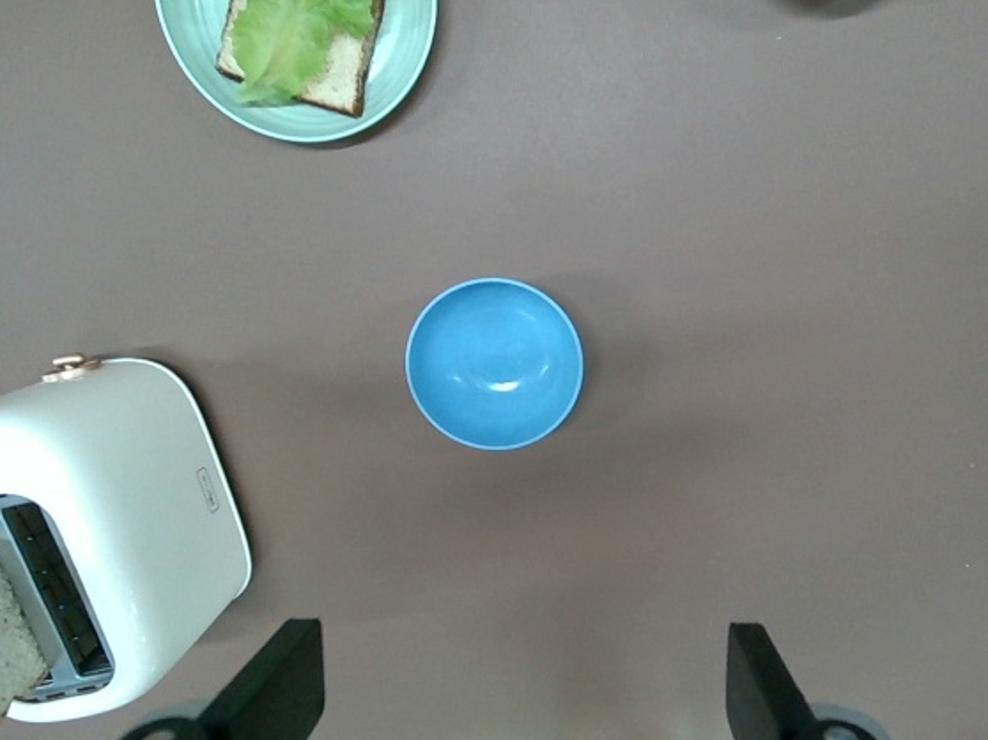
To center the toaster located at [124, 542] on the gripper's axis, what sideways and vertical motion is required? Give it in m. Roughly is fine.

Go 0.29 meters left and 0.07 meters down.

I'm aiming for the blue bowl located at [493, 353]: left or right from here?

I'd say left.

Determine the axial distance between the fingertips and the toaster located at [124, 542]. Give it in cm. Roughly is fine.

Estimated 29 centimeters.

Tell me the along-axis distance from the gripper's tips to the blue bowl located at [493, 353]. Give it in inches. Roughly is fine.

16 inches ahead.

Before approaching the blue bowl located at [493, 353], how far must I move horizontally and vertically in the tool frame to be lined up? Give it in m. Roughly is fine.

Go 0.05 meters left and 0.05 meters up.

